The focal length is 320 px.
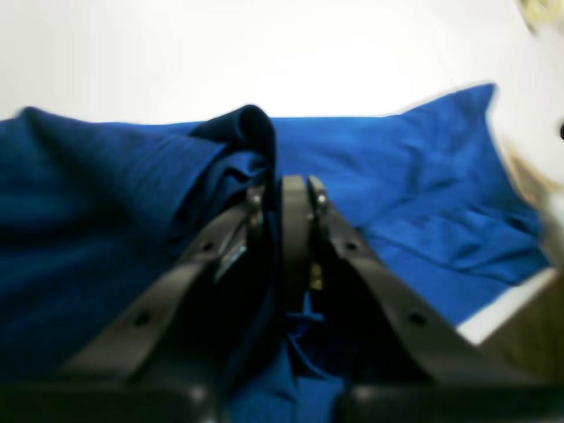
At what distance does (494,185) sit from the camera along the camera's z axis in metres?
0.317

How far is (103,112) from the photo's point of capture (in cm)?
19.1

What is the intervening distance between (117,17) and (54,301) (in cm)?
18.7

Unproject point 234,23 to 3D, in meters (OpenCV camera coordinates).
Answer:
(-0.037, -0.146, 0.248)

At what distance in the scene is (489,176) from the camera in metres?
0.318

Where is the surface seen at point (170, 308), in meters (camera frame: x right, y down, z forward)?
(-0.022, 0.019, 0.063)

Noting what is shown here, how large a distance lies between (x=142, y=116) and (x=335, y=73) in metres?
0.169

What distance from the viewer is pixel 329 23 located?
0.295m

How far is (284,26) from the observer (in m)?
0.268

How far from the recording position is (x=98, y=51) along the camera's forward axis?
0.662 ft

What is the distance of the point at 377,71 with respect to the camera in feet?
1.002

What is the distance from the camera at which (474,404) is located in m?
0.037

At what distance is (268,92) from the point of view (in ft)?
0.808

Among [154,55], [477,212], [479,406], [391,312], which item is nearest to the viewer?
[479,406]

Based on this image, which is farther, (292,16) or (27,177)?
(292,16)

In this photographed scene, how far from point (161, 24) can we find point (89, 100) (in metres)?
0.081

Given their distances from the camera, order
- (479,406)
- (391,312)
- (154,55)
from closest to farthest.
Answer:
(479,406) < (391,312) < (154,55)

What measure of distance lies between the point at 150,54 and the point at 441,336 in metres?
0.234

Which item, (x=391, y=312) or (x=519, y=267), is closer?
(x=391, y=312)

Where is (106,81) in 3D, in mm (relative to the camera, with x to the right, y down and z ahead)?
(-109, -80, 197)

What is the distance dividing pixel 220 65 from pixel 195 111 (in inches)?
1.73

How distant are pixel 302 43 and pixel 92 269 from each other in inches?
9.31

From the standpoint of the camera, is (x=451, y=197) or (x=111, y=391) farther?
(x=451, y=197)
